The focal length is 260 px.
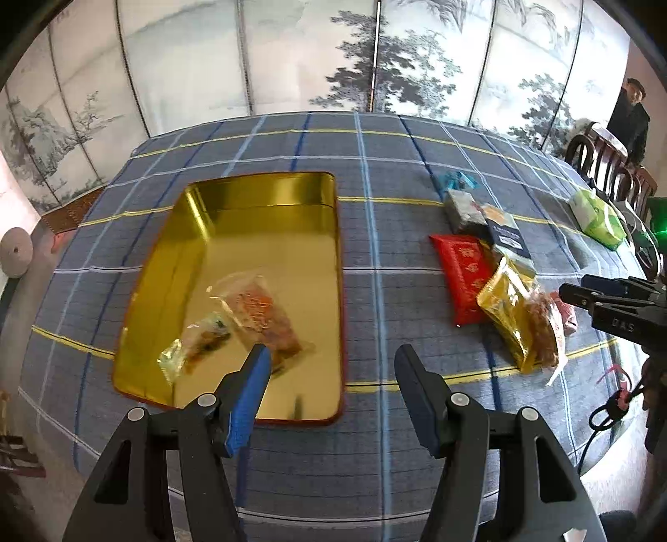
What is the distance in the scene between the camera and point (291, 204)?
292 millimetres

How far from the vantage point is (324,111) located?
49.2 centimetres

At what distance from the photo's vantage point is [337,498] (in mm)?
135

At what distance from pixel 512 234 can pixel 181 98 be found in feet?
3.89

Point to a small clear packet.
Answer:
(196, 345)

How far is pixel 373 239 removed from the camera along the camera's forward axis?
0.27 meters

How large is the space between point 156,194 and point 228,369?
1.051 ft

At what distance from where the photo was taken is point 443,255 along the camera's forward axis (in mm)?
247

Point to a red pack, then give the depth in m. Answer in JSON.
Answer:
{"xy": [463, 266], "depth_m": 0.235}

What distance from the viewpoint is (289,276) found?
0.788 feet

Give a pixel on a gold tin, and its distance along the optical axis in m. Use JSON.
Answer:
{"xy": [258, 196], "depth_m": 0.277}

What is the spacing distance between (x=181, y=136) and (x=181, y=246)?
40.9 cm

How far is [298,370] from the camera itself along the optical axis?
0.629 feet

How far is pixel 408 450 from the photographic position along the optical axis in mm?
155

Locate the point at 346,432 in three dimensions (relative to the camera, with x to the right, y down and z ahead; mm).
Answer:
(10, 109, 165)

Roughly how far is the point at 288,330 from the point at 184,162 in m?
0.40

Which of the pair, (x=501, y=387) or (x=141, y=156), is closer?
(x=501, y=387)

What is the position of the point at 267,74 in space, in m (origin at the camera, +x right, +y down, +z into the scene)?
(-0.252, -0.805, 0.719)

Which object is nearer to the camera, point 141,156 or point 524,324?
point 524,324

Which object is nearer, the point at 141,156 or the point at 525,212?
the point at 525,212
